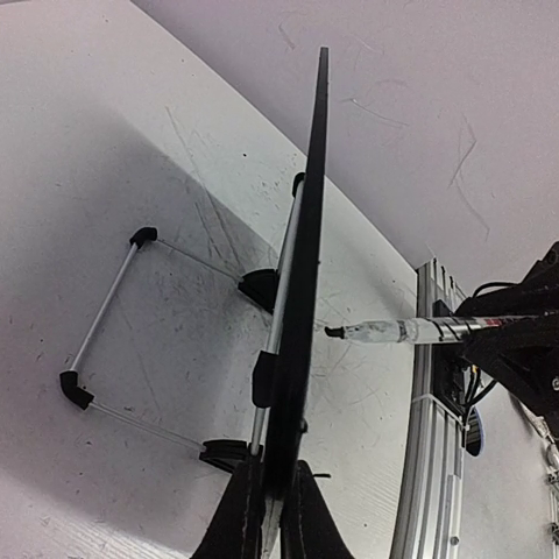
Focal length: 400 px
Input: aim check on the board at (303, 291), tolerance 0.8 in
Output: No.
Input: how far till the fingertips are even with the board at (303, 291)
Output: Approx. 0.6 in.
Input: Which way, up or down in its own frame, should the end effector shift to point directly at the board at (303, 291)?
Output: Up.
